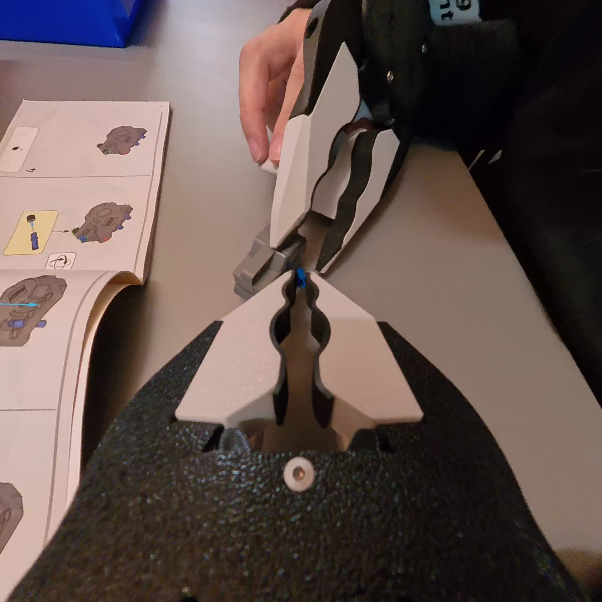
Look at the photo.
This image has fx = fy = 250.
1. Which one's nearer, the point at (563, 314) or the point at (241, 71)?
The point at (241, 71)
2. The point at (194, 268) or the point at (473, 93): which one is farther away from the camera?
The point at (473, 93)
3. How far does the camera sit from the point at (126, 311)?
16.3 cm
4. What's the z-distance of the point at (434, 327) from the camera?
17.7 cm
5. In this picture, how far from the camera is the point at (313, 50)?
11.5 cm
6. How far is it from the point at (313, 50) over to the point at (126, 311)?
17.6 cm
